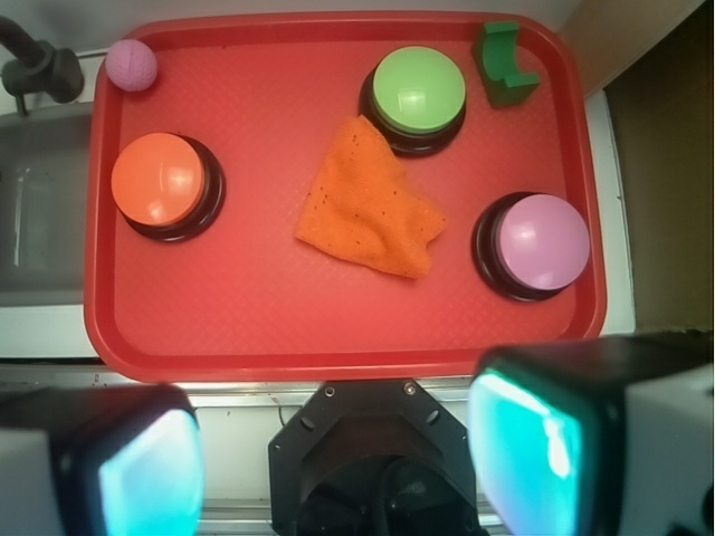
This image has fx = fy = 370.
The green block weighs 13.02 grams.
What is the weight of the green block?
The green block weighs 13.02 grams.
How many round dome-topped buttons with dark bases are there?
There are three of them.
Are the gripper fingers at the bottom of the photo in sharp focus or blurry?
Blurry
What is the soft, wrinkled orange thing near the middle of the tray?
An orange cloth
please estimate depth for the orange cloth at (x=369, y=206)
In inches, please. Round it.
11
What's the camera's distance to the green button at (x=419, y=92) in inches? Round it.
11
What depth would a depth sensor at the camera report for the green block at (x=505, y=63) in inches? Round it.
11
